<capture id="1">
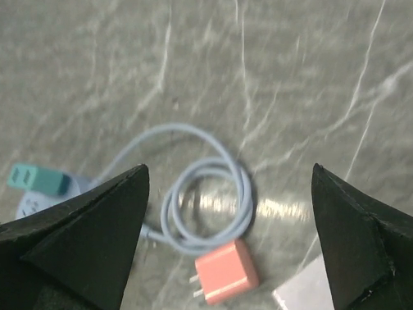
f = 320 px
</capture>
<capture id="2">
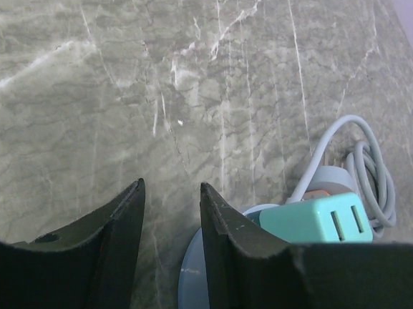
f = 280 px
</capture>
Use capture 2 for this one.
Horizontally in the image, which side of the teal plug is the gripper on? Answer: left
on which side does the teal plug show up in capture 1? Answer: left
